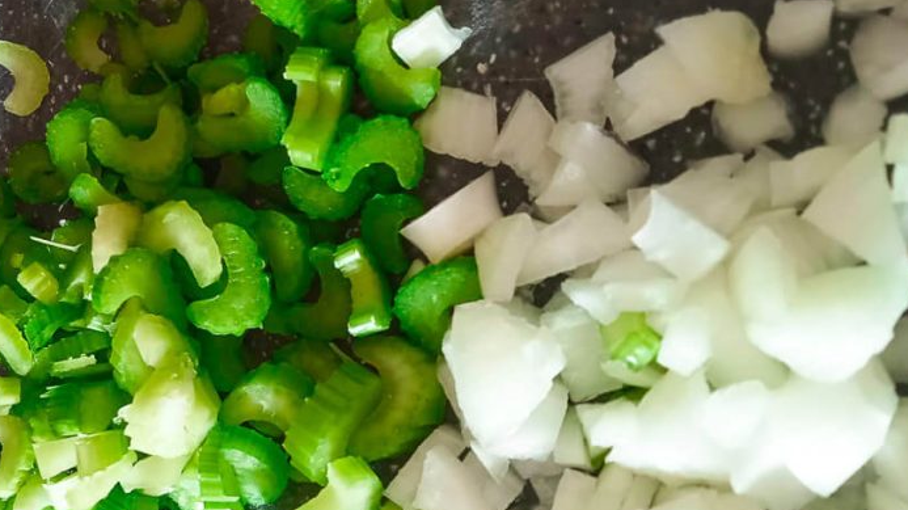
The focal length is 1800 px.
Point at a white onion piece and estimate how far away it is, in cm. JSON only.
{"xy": [498, 369], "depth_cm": 31.7}
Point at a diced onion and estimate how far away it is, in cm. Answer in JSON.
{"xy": [456, 220], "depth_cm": 33.5}
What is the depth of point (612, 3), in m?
0.331
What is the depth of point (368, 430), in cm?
33.6
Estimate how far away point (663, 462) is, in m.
0.309
